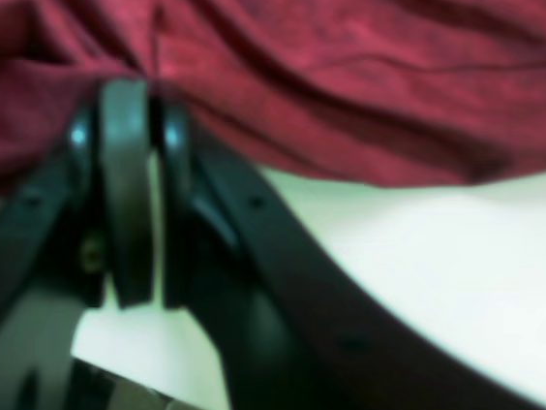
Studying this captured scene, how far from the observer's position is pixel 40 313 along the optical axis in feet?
0.23

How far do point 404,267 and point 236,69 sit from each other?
0.255ft

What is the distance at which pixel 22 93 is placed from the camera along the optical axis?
139 millimetres

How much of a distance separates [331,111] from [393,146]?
2.2 centimetres

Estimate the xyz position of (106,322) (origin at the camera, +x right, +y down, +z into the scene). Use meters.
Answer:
(-0.051, 0.036, 0.159)

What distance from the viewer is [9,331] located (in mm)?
59

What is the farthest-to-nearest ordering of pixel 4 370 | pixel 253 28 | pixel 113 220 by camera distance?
pixel 253 28
pixel 113 220
pixel 4 370

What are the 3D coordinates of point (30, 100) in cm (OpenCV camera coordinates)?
(-6.9, -3.0, 13.9)

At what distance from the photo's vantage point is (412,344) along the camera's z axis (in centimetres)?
6.4

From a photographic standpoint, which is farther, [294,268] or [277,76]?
[277,76]

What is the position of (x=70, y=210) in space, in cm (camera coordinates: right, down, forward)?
(-3.3, 0.1, 8.3)

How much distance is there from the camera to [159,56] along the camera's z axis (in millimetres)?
146

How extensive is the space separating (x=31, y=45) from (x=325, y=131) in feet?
0.30

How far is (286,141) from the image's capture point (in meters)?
0.16

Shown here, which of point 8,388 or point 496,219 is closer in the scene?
point 8,388

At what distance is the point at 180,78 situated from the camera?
0.15m

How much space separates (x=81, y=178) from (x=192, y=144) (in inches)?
0.83

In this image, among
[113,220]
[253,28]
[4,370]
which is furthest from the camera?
[253,28]

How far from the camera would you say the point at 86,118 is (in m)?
0.10

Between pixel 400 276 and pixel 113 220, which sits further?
pixel 400 276

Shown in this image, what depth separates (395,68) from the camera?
17.3 cm
